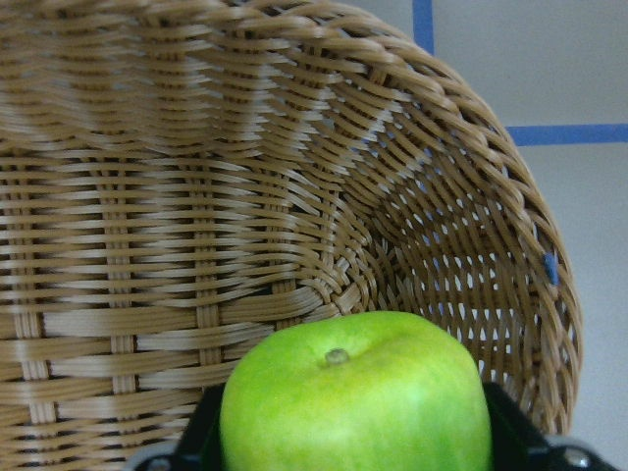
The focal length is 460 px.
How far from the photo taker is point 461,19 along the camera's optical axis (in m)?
0.223

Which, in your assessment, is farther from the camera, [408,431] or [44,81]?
[44,81]

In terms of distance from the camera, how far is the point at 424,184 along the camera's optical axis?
0.569ft

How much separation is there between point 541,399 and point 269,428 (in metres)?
0.103

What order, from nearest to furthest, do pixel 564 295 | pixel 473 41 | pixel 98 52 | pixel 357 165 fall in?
pixel 98 52
pixel 564 295
pixel 357 165
pixel 473 41

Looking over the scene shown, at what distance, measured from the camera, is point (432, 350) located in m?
0.131

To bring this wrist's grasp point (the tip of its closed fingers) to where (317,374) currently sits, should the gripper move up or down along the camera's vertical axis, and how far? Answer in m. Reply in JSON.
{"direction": "up", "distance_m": 0.020}

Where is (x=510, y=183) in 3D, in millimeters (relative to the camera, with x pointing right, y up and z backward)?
(65, 18, -152)

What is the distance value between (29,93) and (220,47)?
0.064m

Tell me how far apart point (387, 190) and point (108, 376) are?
0.429 feet

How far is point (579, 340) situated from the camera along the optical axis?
0.515 feet

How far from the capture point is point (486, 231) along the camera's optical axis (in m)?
0.165

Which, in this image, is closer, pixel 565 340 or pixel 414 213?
pixel 565 340

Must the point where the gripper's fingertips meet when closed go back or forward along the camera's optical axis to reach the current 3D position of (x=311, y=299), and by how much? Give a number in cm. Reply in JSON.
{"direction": "forward", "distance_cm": 3.1}

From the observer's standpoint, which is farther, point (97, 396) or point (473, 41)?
point (473, 41)

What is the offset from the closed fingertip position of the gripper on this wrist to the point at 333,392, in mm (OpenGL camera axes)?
(-7, 18, 43)

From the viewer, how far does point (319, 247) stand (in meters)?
0.192

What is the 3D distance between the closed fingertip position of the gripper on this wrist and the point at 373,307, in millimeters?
49

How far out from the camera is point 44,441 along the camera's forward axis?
0.171m

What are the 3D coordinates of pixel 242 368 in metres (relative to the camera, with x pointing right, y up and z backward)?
(-0.022, -0.040, -0.136)

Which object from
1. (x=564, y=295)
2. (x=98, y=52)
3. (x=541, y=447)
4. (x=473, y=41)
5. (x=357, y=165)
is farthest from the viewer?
(x=473, y=41)

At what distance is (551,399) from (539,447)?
0.177 feet

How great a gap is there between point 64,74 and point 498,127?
0.457 ft

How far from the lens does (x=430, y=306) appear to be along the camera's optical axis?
19.9cm

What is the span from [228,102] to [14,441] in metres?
0.149

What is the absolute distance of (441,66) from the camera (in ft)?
0.475

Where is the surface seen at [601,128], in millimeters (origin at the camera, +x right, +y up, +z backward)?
(154, 58, -245)
